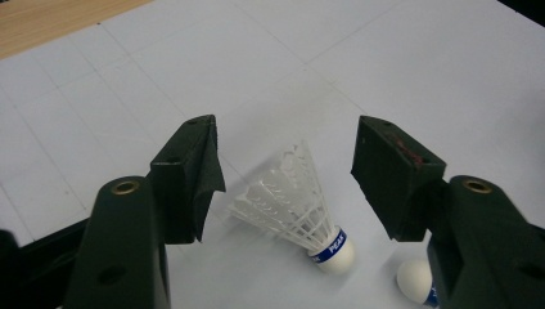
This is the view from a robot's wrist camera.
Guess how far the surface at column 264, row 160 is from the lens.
Approximately 20.6 centimetres
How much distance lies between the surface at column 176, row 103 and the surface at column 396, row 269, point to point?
Approximately 19.9 centimetres
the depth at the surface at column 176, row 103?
Approximately 22.0 centimetres
